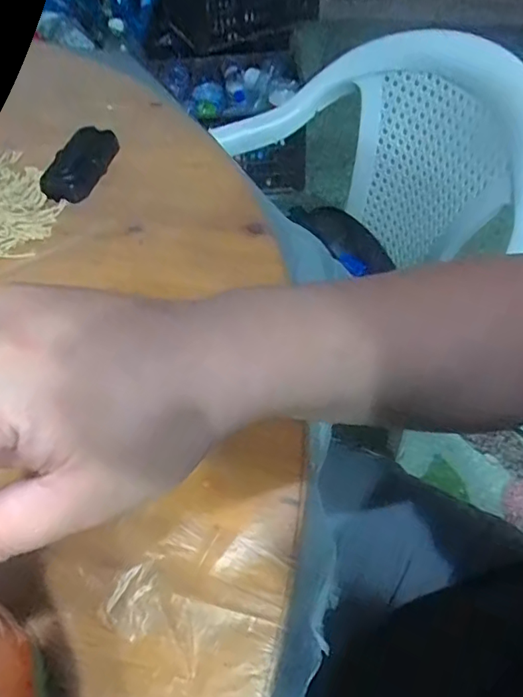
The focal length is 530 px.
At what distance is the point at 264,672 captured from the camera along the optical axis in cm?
30.2

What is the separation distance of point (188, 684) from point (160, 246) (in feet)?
1.160

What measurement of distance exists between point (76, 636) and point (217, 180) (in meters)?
0.422

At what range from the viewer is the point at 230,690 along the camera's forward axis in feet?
0.974

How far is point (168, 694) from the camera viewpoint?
297mm

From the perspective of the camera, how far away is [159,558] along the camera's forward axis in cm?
33.0

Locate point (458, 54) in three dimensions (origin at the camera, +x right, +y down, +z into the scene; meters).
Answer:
(0.244, -0.364, 0.654)

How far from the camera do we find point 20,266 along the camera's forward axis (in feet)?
1.578

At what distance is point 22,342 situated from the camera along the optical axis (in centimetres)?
15.7

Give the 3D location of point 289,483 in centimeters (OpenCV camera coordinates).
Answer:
(2.0, 9.4, 36.6)

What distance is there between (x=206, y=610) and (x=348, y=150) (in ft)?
4.147

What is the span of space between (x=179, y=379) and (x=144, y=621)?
0.204 metres

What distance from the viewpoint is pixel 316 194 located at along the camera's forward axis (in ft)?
5.143

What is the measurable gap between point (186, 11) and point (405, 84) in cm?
98.5

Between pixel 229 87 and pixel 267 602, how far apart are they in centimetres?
140.7

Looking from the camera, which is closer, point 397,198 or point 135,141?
point 135,141

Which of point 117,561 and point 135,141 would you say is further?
point 135,141

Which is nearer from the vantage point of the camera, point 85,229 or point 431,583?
point 431,583

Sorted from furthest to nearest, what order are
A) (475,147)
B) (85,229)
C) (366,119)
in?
(366,119)
(475,147)
(85,229)

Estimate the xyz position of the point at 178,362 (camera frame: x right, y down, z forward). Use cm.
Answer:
(-3.0, 0.5, 19.1)

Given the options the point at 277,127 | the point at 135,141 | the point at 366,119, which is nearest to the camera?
the point at 135,141

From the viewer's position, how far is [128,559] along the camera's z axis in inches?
13.04

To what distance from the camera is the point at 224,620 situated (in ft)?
1.033
